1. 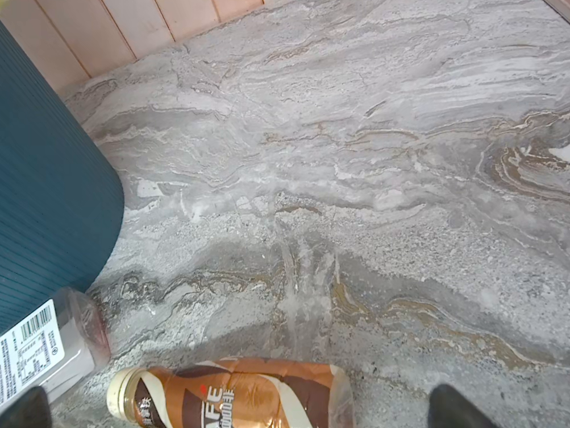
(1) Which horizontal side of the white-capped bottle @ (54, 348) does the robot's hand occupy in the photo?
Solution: Right
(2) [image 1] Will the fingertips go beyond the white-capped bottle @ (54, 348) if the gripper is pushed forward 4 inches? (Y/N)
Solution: N
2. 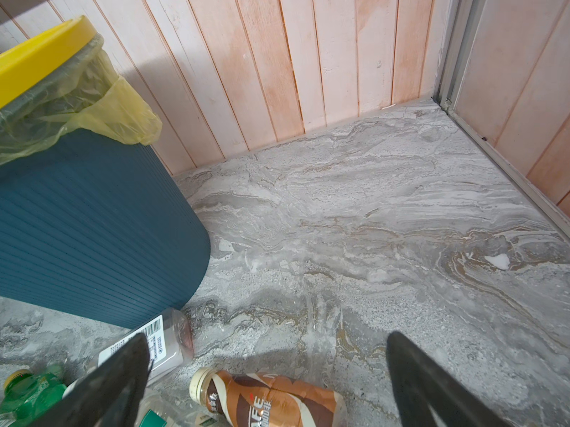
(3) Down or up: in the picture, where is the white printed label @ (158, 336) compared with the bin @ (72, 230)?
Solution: Down
